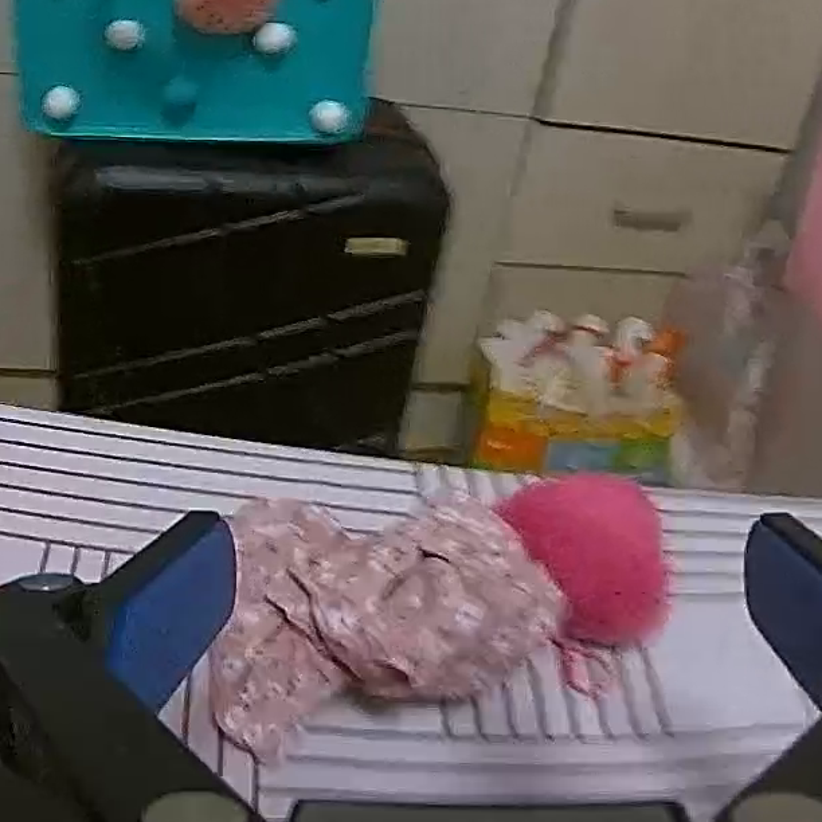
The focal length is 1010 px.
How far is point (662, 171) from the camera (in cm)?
118.0
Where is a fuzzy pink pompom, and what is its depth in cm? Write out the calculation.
Location: (592, 529)
Opposite edges: (558, 477), (648, 635)
Size in the image = sqrt((648 - 558)^2 + (635 - 477)^2) = 182 px
Actual size ≈ 6.0 cm
Depth = focal length * actual size / size in the image = 1010 * 6.0 / 182 = 33.3 cm
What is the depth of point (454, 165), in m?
1.107
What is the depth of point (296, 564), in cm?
26.0
